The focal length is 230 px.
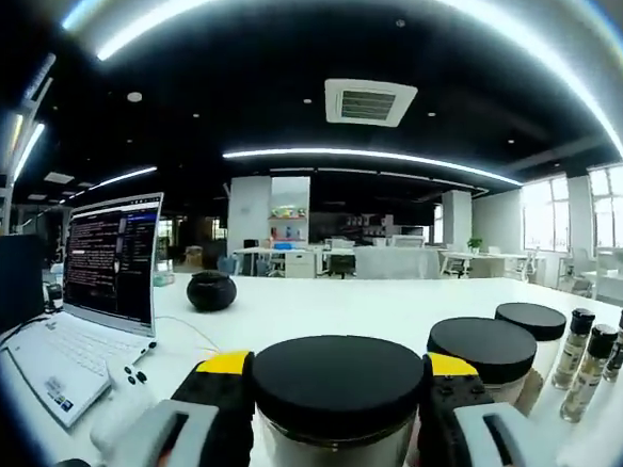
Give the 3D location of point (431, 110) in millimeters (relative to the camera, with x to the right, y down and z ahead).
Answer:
(1418, -1552, 2177)

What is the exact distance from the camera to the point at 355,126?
2892 millimetres

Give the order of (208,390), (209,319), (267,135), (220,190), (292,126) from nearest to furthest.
(208,390), (209,319), (292,126), (267,135), (220,190)

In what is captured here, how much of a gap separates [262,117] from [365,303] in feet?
9.35

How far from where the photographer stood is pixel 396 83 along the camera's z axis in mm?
1788

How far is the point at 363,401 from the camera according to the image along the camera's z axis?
0.06 metres

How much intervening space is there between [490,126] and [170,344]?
3.61m

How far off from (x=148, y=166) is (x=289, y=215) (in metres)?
3.39

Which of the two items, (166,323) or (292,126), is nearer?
(166,323)

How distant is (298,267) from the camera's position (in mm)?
3064

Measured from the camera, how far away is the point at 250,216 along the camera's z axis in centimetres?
509.4

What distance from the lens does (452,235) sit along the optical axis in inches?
206.82

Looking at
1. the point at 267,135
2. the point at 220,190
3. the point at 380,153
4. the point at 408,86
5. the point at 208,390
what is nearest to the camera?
the point at 208,390

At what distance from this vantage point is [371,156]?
414.5 cm

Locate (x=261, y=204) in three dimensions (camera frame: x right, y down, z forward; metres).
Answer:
(-1.156, -0.689, 5.145)

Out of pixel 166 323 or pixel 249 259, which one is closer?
pixel 166 323

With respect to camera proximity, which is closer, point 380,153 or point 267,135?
point 267,135

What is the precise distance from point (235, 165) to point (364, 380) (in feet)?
17.01

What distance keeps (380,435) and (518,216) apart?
20.177 ft

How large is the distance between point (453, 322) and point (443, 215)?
21.860 feet

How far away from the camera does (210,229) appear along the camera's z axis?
4.92 metres

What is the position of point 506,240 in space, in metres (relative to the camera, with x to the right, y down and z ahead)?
(4.843, 0.056, 4.086)

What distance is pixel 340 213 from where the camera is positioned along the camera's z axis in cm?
530.9
